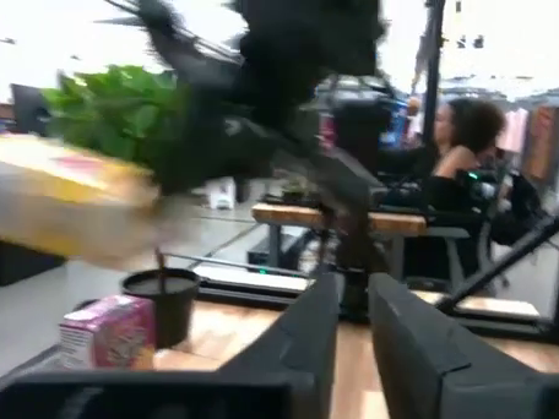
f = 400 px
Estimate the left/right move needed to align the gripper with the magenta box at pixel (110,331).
Close to 197 mm left.
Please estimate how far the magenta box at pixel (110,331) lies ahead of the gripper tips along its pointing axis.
198 mm.
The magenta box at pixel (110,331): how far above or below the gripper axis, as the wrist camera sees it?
153 mm down in the tool frame.
